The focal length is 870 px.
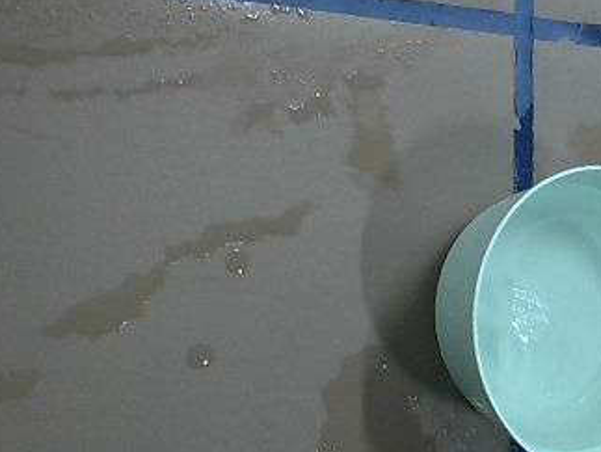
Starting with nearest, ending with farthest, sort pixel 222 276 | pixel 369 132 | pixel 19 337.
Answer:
pixel 19 337 < pixel 222 276 < pixel 369 132

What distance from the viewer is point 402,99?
1.178 ft

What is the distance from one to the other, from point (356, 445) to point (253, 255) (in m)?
0.087

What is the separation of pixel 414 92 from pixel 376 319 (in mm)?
95

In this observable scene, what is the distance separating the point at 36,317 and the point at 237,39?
0.127m

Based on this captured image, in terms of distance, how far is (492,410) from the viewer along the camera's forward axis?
12.98 inches

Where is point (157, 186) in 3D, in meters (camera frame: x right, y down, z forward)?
(-0.053, -0.014, 0.317)

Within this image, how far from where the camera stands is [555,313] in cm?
37.9

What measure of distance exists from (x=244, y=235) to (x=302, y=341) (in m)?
0.048

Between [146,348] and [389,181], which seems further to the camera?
[389,181]

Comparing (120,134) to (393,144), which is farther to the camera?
(393,144)

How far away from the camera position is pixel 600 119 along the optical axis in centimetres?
40.1

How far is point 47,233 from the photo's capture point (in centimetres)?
30.1

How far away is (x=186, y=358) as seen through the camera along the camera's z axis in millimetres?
321

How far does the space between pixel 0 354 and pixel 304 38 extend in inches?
6.48

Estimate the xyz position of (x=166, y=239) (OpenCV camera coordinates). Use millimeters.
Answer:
(-49, 5, 318)

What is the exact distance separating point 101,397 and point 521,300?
0.179 metres

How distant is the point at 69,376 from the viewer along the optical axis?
0.304m

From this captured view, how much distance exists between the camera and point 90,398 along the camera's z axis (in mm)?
307

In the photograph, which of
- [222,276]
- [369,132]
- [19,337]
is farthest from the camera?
[369,132]

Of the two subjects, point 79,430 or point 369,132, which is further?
point 369,132

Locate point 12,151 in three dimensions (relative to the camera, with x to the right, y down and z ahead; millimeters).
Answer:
(-100, -26, 296)

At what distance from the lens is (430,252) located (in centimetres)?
36.4
